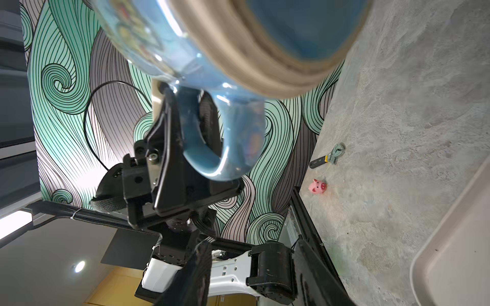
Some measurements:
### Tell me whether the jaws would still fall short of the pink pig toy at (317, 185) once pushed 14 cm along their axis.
yep

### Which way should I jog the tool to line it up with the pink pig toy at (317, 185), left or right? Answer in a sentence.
Relative to the gripper, the pink pig toy at (317, 185) is on the right.

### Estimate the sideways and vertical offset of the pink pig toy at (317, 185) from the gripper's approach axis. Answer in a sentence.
The alignment correction needed for the pink pig toy at (317, 185) in gripper coordinates is 16.8 cm right and 17.9 cm down.

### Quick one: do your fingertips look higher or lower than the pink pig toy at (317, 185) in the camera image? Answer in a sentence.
In the camera image, the fingertips appear lower than the pink pig toy at (317, 185).

